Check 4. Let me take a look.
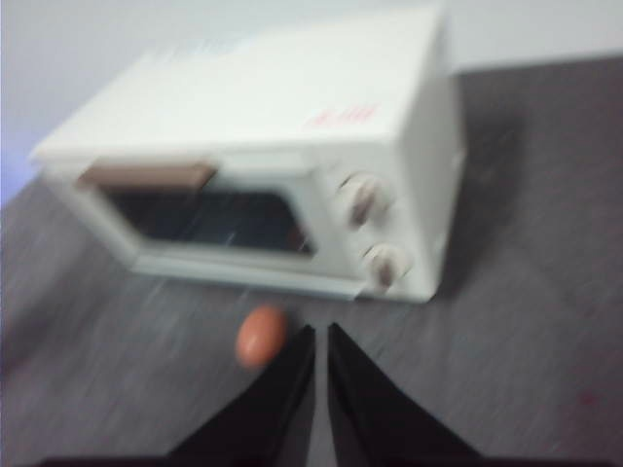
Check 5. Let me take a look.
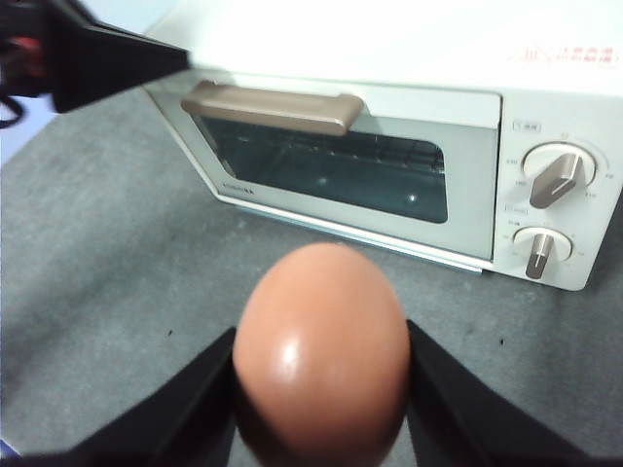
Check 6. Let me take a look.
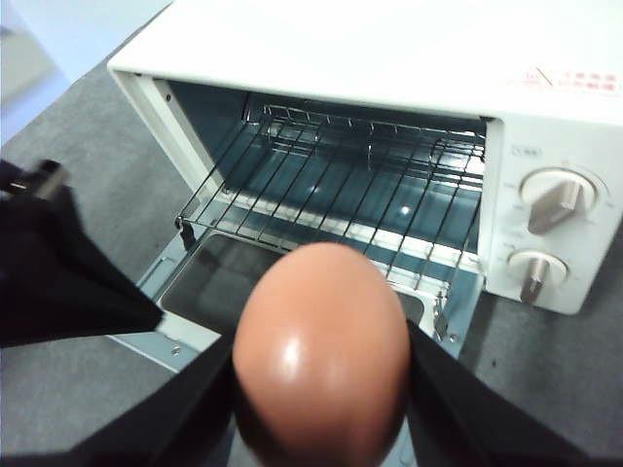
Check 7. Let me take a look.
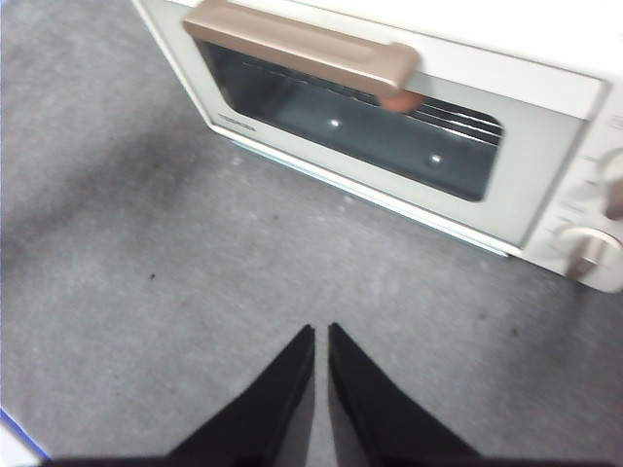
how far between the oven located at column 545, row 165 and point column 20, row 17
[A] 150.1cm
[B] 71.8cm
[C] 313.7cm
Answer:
B
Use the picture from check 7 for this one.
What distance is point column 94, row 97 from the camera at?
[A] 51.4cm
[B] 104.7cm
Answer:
A
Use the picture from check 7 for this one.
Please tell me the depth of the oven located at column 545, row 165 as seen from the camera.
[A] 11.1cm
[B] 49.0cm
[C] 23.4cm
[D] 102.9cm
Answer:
C
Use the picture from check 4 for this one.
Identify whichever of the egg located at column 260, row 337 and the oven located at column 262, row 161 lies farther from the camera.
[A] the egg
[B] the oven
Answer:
A
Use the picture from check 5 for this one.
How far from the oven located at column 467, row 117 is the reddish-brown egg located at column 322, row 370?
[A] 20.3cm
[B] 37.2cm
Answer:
A
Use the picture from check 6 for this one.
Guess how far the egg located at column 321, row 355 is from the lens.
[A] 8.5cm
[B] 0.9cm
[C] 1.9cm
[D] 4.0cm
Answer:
A
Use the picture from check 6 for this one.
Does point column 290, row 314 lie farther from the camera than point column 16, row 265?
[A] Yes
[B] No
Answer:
B
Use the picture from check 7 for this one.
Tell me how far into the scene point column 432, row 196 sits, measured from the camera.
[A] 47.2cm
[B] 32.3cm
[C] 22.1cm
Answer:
B
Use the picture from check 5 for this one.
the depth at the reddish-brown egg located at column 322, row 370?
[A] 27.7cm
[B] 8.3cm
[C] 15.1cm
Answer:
B
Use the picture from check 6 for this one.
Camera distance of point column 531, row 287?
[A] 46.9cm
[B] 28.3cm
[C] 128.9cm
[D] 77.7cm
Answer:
B
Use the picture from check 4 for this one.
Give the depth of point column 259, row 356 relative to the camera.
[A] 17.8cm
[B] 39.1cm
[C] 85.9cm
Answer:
B
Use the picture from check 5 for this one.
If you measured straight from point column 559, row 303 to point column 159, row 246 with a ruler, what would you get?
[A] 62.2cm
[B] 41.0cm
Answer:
B
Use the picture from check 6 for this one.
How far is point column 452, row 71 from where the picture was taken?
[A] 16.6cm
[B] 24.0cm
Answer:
B
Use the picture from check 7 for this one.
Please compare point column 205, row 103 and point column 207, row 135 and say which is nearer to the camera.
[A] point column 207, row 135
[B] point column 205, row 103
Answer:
B
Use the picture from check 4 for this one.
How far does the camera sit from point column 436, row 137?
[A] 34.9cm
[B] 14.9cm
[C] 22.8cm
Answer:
A
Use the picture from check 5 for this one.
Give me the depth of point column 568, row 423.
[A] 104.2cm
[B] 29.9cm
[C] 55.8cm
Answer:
B
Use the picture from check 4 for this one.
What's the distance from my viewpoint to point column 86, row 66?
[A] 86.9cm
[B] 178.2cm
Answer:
A
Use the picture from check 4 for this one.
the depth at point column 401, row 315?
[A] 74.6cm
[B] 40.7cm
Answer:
B
